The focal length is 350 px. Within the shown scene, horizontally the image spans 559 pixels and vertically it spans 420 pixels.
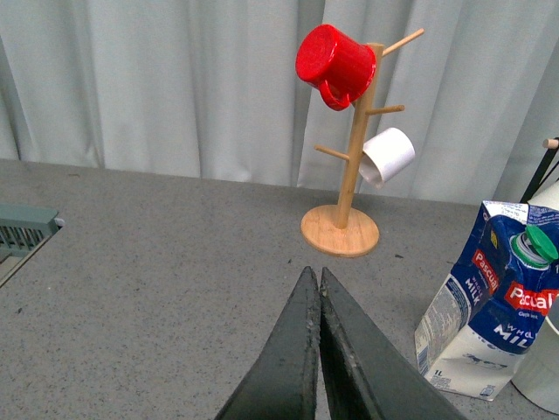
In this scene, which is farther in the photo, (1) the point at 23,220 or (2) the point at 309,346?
(1) the point at 23,220

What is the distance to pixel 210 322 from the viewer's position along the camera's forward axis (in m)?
0.423

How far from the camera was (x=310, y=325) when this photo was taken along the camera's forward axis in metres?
0.075

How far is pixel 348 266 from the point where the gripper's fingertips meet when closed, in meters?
0.434

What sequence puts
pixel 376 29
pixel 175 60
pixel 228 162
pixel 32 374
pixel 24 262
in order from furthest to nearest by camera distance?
pixel 228 162 > pixel 175 60 > pixel 376 29 > pixel 24 262 > pixel 32 374

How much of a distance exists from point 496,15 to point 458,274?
1.371ft

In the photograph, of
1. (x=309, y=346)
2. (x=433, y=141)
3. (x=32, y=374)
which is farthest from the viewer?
(x=433, y=141)

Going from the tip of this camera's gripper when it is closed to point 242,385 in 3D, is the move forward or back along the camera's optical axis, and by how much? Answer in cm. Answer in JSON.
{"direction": "back", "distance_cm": 4.2}

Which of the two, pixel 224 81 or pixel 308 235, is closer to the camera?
pixel 308 235

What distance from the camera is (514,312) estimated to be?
0.269 metres

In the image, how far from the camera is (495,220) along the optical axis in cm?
28.5

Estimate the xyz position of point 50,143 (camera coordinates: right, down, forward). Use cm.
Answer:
(-46.4, -14.5, 70.1)

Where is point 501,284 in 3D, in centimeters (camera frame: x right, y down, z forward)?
(17.8, 5.5, 27.6)

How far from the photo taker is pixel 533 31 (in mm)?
519

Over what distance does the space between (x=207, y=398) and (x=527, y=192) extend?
1.867 ft

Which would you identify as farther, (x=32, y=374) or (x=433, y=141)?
(x=433, y=141)

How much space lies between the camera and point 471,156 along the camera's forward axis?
0.639 meters

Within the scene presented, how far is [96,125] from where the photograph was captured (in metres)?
0.686

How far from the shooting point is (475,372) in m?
0.333

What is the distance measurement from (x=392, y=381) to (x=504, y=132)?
69.3 centimetres

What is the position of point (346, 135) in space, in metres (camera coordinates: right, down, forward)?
(0.120, -0.143, 0.621)

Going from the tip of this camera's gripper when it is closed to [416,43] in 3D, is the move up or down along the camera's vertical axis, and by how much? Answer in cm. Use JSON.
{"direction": "up", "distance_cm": 28.3}

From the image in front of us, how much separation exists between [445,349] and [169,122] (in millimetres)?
575

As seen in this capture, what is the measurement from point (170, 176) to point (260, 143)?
199 millimetres

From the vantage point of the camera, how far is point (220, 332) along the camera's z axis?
1.346 feet

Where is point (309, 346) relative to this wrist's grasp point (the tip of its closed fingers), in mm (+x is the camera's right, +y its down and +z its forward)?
(-4, 8, -32)

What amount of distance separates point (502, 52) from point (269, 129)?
1.292 feet
